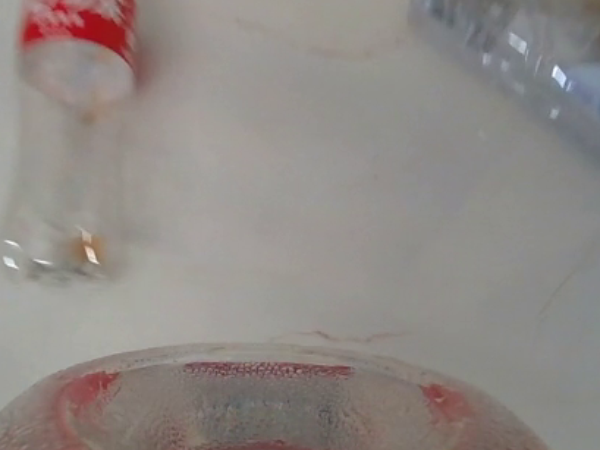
camera-to-surface at (527, 355) distance = 30.2 cm
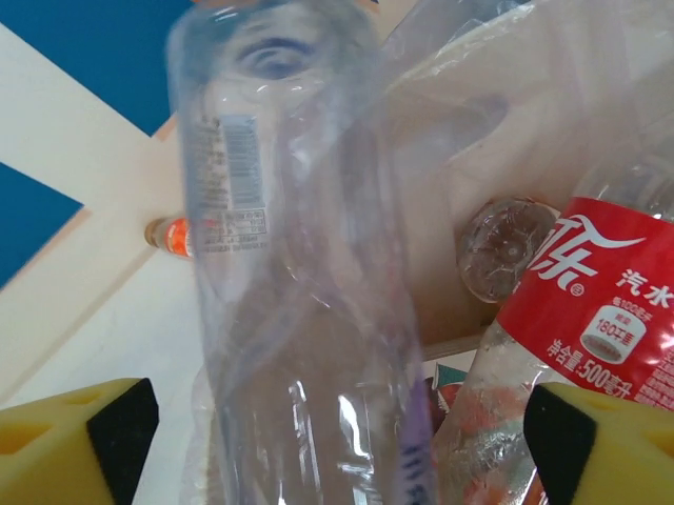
camera-to-surface at (127, 222) distance = 58.5 cm
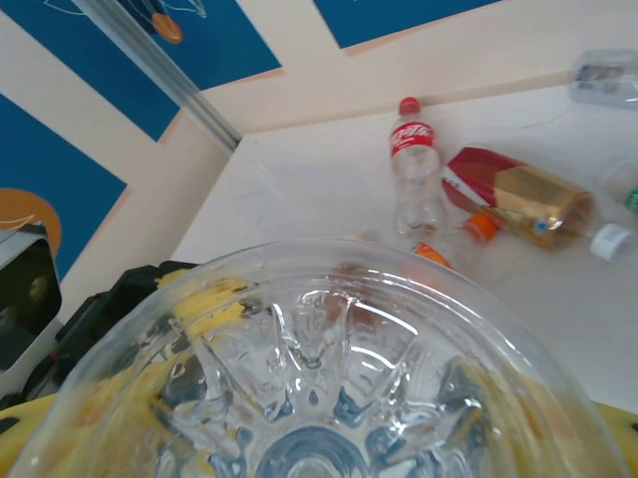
camera-to-surface at (632, 209) distance = 34.7 cm
